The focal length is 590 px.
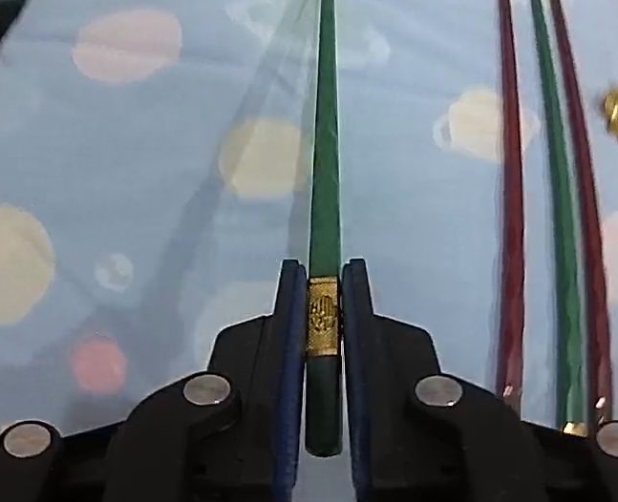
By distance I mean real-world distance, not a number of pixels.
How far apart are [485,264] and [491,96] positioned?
2.87 inches

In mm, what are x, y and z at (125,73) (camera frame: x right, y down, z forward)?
(-77, -71, 228)

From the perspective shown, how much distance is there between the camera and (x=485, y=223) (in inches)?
8.15

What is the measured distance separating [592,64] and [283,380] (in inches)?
8.61

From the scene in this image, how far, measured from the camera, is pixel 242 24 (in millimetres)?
237

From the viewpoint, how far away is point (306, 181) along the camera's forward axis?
0.212m

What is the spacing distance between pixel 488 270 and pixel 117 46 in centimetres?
17.7

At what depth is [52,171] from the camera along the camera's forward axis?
0.695ft

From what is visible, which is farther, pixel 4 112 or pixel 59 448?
pixel 4 112

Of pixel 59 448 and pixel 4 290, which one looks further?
pixel 4 290

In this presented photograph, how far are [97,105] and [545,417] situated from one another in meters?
0.205

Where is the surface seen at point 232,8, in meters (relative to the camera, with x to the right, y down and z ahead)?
(-0.034, -0.105, 0.240)

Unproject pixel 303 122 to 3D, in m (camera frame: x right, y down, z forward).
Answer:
(-0.002, -0.049, 0.220)

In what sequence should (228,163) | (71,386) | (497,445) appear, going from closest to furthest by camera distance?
(497,445)
(71,386)
(228,163)

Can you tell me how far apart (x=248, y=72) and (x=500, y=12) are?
119 millimetres

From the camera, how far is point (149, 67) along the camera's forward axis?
22.9 centimetres

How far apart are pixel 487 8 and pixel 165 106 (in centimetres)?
15.1

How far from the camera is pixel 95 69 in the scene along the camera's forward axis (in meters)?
0.228

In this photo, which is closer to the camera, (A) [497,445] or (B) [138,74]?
(A) [497,445]

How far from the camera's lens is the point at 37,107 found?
0.222m

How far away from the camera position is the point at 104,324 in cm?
19.3

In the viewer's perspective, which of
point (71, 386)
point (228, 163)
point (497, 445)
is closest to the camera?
point (497, 445)

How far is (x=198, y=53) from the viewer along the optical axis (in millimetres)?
232
